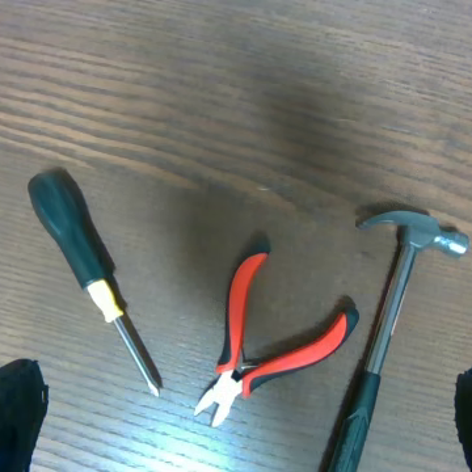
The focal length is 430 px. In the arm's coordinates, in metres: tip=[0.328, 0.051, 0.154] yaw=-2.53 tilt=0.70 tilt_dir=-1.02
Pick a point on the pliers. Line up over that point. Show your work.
Pliers: at (240, 380)
Where the gripper would land: (236, 358)
Gap right in the image ≈ 0.003 m
Gap up in the image ≈ -0.012 m
Image right, in the arm's axes = (cos(yaw), sin(yaw)) = (cos(-2.53), sin(-2.53)) = (-0.819, -0.574)
Image up, in the arm's axes = (-sin(yaw), cos(yaw)) = (0.574, -0.819)
Move = gap right × image right + gap up × image up = 0.003 × (-0.819, -0.574) + (-0.012) × (0.574, -0.819) = (-0.009, 0.008) m
Goal = tip + move = (0.328, 0.051) + (-0.009, 0.008) = (0.319, 0.059) m
Distance to move = √((-0.009)² + 0.008²) = 0.012 m
Lined up before moving (within 0.02 m)? 0.012 < 0.02, so yes
